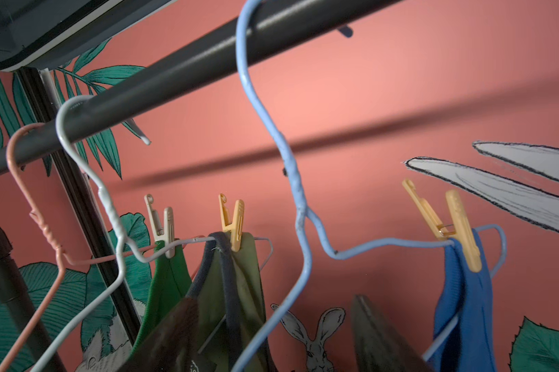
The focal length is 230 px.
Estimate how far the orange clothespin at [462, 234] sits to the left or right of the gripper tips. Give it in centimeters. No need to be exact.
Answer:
Right 12 centimeters
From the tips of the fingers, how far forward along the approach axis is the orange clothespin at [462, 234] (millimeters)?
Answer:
49 millimeters
